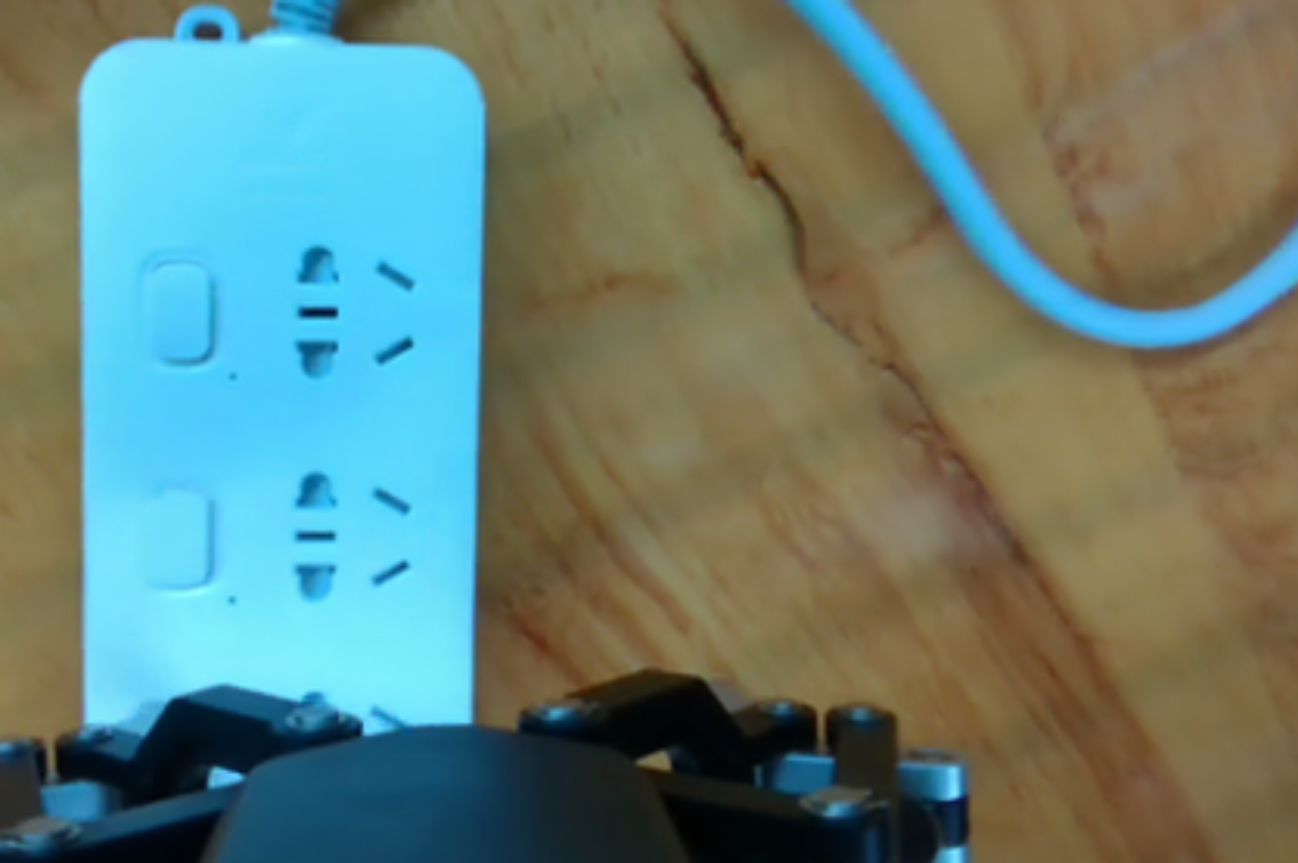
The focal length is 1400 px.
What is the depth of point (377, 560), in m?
0.266
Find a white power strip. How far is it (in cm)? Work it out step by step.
Pixel: (284, 153)
Opposite edges: (85, 369), (476, 369)
Size in pixels = 476 - 85 = 391 px
True size ≈ 7.2 cm
Depth = focal length × true size / size in pixels = 1400 × 7.2 / 391 = 25.8 cm
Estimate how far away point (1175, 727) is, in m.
0.306
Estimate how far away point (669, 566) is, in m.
0.298
